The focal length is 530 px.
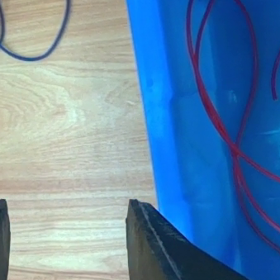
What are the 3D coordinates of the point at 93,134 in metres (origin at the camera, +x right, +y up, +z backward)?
(-0.029, 0.003, -0.318)

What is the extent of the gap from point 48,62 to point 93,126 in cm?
4.8

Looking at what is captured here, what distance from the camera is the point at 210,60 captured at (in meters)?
0.290

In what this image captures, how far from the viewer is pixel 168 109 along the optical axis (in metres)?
0.191

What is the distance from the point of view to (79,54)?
0.315 m

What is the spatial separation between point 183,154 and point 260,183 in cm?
11.0

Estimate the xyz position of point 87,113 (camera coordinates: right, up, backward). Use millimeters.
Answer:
(-33, 16, -318)

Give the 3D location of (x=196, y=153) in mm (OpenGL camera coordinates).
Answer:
(22, -5, -218)

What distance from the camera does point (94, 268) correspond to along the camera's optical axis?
1.078 feet

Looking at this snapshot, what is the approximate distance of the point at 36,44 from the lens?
0.321 meters

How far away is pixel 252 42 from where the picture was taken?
286mm

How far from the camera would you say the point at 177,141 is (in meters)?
0.194

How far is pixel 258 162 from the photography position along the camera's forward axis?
294mm

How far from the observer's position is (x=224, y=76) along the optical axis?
0.292 meters
